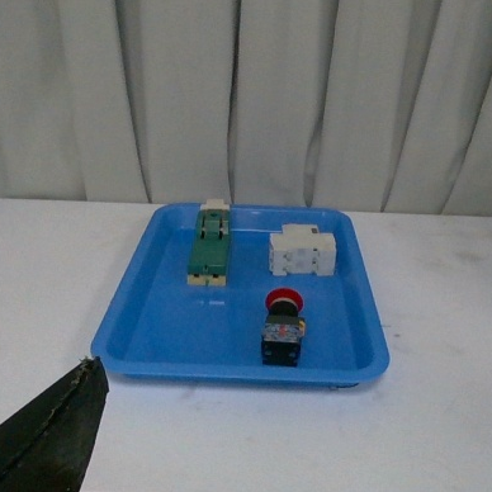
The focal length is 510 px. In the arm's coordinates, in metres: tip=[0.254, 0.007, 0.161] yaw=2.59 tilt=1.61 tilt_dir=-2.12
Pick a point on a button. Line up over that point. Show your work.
Button: at (283, 323)
Where the gripper would land: below the picture
Offset right in the picture ≈ 0.023 m
Offset up in the picture ≈ 0.306 m
Picture right, in the arm's axes = (cos(yaw), sin(yaw)) = (cos(2.59), sin(2.59)) = (-0.852, 0.524)
Picture up, in the arm's axes = (-sin(yaw), cos(yaw)) = (-0.524, -0.852)
Move = offset right × picture right + offset up × picture up = 0.023 × (-0.852, 0.524) + 0.306 × (-0.524, -0.852) = (-0.180, -0.249) m
Target = tip + move = (0.254, 0.007) + (-0.180, -0.249) = (0.074, -0.242) m
Distance to move = √((-0.180)² + (-0.249)²) = 0.307 m
Already lined up (within 0.02 m)? 0.307 ≥ 0.02, so no
